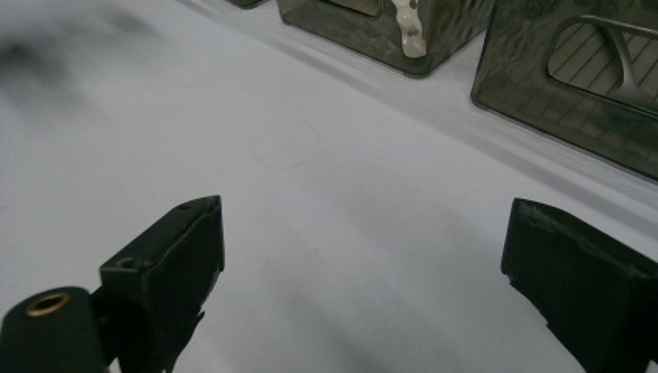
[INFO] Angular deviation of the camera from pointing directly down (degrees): 39
